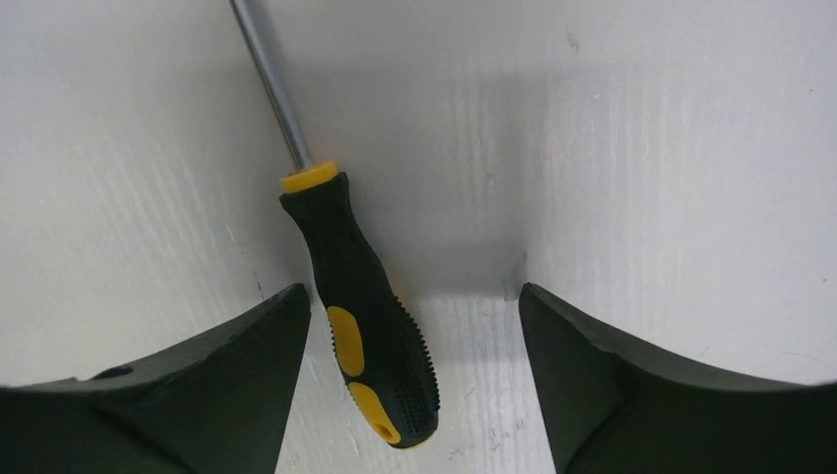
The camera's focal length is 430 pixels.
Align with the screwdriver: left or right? Pretty sure it's left.
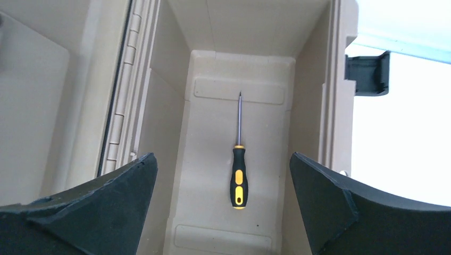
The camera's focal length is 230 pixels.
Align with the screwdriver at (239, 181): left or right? Pretty sure it's right.
